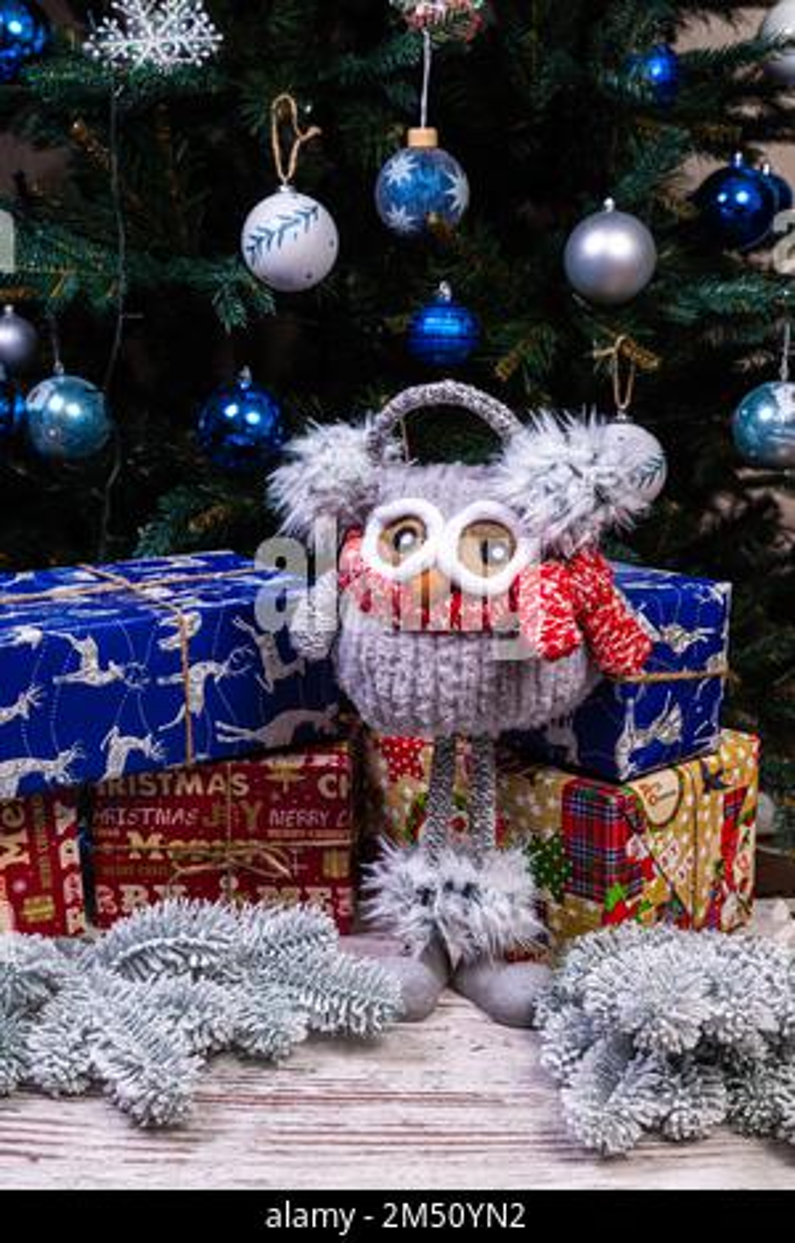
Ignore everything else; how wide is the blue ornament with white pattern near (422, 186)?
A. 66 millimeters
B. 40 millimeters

A

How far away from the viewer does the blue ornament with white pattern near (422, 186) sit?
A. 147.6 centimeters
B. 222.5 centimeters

A

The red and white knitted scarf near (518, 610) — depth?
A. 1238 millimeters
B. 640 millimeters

A

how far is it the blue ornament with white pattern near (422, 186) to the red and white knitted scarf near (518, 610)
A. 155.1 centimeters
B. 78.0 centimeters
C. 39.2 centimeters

C

